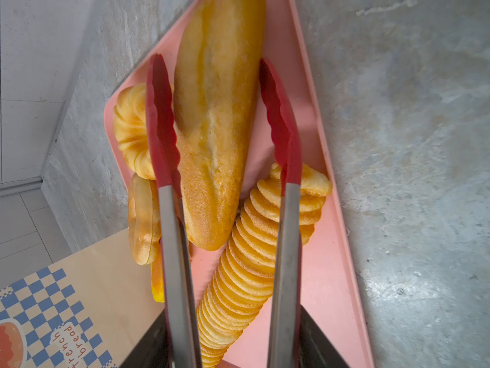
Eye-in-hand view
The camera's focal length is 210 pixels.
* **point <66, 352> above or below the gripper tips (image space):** Below.
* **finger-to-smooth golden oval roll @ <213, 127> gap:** 10.0 cm.
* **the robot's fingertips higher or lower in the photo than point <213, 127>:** Lower.
